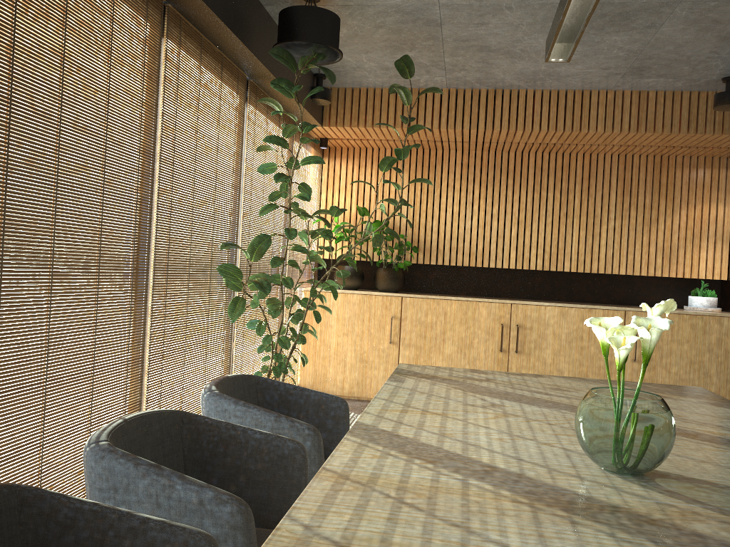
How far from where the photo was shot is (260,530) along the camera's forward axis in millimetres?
2363

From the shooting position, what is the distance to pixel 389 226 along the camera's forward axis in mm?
7937

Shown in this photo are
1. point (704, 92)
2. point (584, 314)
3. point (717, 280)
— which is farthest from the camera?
point (717, 280)

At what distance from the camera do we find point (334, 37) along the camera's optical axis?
4507 mm

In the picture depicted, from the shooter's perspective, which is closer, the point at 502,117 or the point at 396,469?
the point at 396,469

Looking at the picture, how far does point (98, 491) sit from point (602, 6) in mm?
4429

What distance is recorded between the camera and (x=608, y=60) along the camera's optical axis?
5.59 metres

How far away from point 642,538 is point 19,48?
2850 mm

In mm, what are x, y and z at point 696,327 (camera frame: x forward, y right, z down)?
(6804, 3564, 587)

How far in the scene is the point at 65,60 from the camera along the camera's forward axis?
115 inches

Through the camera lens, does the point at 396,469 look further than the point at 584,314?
No

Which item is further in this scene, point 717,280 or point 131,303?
point 717,280

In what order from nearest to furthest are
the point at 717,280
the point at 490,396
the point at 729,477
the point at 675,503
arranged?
the point at 675,503 < the point at 729,477 < the point at 490,396 < the point at 717,280

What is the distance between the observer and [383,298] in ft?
24.1

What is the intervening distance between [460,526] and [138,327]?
2759 millimetres

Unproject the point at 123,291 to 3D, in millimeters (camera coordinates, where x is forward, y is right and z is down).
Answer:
(3809, -1454, 110)

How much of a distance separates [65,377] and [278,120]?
375 centimetres

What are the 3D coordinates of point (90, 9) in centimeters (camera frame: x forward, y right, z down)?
(310, -135, -130)

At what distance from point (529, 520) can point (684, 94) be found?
606 cm

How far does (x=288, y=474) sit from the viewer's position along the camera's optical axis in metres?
2.44

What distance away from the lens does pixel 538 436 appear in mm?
2345

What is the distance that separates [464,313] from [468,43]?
3017 millimetres

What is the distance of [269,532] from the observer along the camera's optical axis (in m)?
2.35
